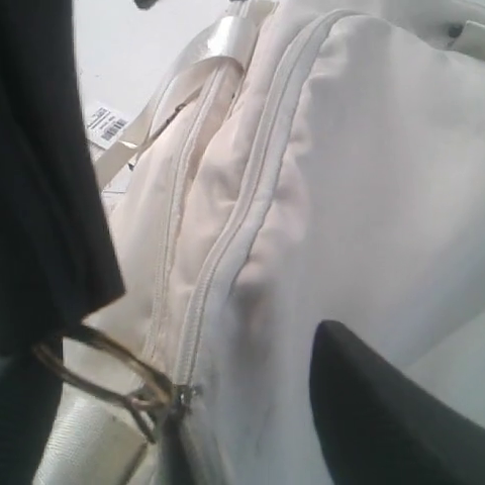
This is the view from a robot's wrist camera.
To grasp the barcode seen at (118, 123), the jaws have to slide left.
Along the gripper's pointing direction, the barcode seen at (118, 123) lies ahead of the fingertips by 374mm.
